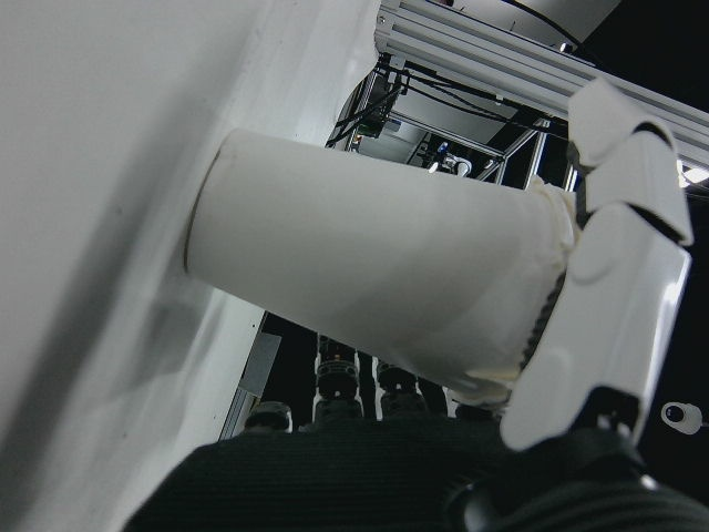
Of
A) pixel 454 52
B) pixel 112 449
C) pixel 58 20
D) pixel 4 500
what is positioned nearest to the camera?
pixel 58 20

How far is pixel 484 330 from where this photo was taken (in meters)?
0.14

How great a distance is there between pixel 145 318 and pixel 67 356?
0.134 feet

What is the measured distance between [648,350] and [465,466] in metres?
0.04

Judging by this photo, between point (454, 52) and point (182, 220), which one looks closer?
point (182, 220)

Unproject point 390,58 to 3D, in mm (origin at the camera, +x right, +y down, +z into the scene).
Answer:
(43, -264, 641)

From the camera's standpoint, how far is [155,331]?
0.513 feet

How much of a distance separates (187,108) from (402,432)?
3.44 inches

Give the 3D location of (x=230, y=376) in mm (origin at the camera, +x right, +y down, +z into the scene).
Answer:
(-96, 82, 395)

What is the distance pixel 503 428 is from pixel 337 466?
0.090ft

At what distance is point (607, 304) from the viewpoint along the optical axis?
7.7 cm

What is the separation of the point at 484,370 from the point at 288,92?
0.549 feet

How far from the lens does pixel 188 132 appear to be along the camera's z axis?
0.417ft

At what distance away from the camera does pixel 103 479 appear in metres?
0.15

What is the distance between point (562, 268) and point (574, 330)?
57 millimetres

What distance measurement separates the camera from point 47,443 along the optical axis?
10.5cm

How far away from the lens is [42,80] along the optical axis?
0.07m

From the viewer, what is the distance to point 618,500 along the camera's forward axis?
2.49 inches

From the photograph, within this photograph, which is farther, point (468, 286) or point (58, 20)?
point (468, 286)

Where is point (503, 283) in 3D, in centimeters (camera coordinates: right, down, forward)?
(3.9, 0.4, 13.4)

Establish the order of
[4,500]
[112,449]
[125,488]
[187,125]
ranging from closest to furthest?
[4,500]
[187,125]
[112,449]
[125,488]

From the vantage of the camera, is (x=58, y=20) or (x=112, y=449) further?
(x=112, y=449)

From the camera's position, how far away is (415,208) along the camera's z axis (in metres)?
0.14
